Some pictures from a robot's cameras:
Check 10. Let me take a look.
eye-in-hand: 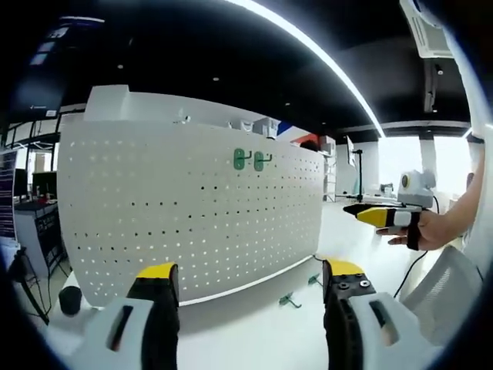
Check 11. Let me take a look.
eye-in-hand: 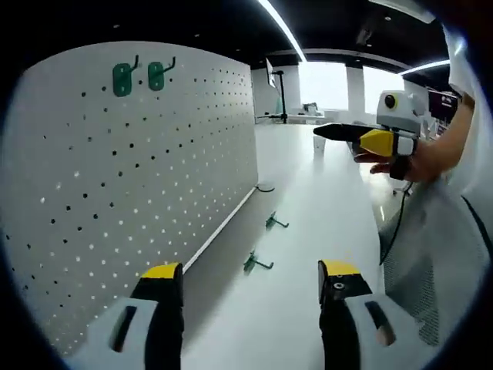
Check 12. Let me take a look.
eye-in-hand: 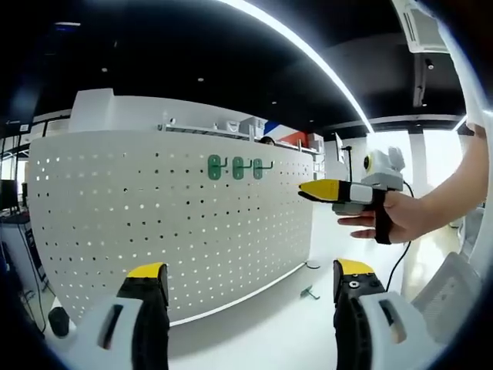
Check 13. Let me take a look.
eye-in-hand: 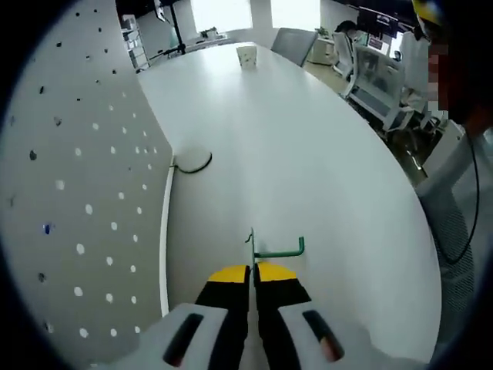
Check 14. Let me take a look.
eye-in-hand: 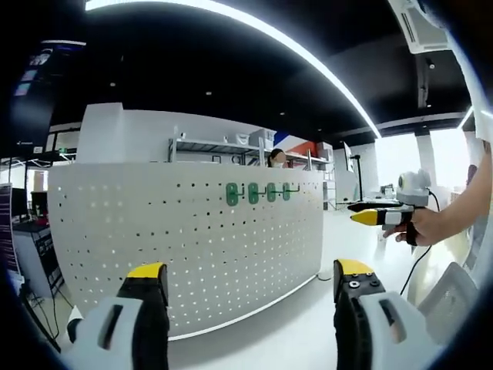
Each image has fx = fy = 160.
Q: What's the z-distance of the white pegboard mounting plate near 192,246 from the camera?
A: about 0.264 m
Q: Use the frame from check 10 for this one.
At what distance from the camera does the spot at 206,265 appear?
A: about 0.303 m
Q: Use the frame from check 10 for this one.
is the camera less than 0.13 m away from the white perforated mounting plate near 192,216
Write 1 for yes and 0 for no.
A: 0
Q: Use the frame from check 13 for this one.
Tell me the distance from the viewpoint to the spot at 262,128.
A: about 0.241 m
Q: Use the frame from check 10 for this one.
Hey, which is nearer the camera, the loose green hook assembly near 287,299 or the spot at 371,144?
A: the loose green hook assembly near 287,299
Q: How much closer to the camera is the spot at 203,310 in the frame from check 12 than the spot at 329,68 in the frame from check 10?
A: 1.649 m
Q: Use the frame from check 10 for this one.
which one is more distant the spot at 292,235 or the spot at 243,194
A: the spot at 292,235
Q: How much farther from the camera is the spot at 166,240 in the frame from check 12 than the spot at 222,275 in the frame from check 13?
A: 0.142 m
